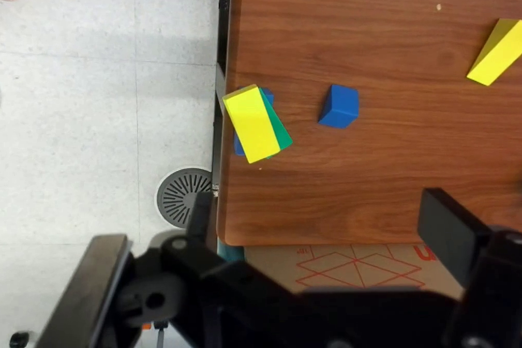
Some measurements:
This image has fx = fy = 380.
Does the yellow bar at x=252, y=124 measure less than 0.05 meters from side to side? -> Yes
What's the z-distance of the yellow bar at x=252, y=124 from the camera? Measure in m. -> 0.307 meters
what length is the yellow bar at x=252, y=124
Measure in m. -> 0.061 meters
